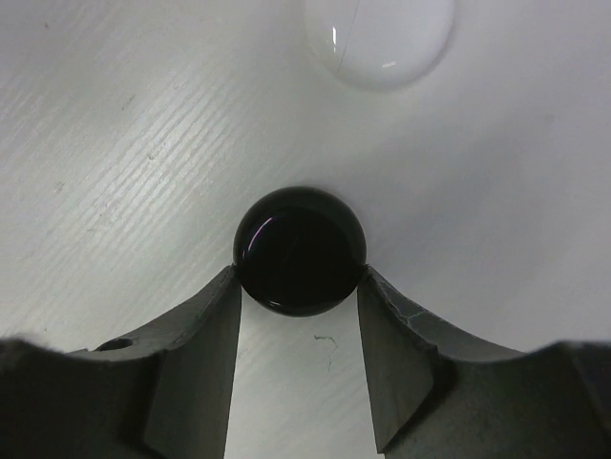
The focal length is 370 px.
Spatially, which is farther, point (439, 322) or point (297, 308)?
point (297, 308)

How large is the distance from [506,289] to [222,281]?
4.52 inches

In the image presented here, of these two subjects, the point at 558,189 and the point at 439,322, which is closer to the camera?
the point at 439,322

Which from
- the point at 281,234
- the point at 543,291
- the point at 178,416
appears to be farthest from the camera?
the point at 543,291

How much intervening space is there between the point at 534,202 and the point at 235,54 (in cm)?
12.8

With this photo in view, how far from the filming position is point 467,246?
0.150m

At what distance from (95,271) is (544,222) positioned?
18.3 cm

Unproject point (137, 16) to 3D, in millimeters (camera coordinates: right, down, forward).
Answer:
(-61, -78, 134)

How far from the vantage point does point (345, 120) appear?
140 millimetres

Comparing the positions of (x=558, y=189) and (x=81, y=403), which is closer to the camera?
(x=81, y=403)

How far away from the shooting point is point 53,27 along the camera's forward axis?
13.5 centimetres

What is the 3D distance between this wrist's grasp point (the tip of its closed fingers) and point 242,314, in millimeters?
31

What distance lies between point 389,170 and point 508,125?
0.048 metres

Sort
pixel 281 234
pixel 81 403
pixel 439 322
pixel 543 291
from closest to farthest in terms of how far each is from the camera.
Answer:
pixel 81 403, pixel 439 322, pixel 281 234, pixel 543 291

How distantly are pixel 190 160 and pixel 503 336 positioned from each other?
0.148m

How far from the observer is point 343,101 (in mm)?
139

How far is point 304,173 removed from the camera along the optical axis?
14.5cm

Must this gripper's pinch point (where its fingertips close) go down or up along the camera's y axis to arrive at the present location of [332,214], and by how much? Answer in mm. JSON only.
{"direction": "up", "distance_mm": 22}

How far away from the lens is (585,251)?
0.150m

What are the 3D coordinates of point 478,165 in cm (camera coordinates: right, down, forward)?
(6.7, -2.5, 14.3)

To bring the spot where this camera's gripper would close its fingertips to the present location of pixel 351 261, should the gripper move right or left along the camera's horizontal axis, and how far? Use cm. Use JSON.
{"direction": "right", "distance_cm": 1.8}

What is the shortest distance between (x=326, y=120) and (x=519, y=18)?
0.257 ft

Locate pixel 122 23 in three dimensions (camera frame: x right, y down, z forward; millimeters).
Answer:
(-67, -75, 134)

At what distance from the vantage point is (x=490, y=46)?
0.443ft

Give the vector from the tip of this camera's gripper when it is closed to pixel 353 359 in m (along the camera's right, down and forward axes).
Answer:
(0.023, 0.038, 0.010)

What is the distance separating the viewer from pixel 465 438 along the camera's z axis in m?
0.057

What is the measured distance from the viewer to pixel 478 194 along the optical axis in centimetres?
14.6
